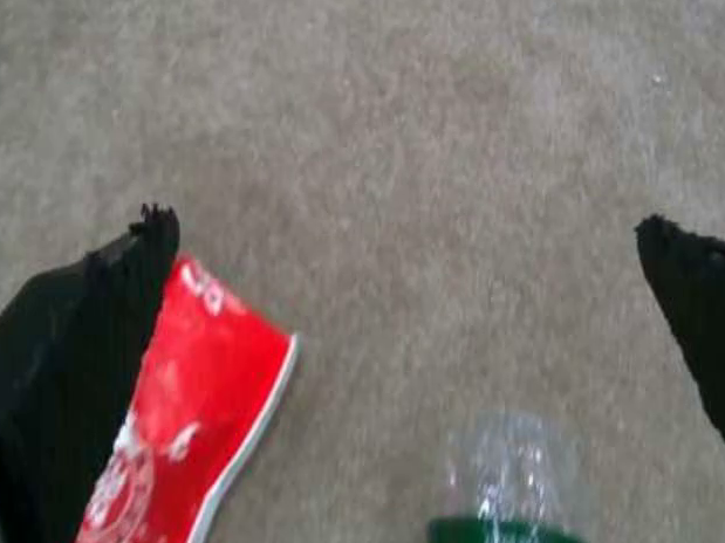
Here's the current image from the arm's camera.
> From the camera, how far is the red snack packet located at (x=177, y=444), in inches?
8.6 inches
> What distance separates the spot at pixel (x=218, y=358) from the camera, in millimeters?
234 millimeters
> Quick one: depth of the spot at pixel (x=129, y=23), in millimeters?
345 millimeters
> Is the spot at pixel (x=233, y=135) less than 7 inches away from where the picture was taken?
no
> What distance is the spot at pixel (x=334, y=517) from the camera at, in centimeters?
24.9 centimeters
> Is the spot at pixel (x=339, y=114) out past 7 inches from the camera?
yes
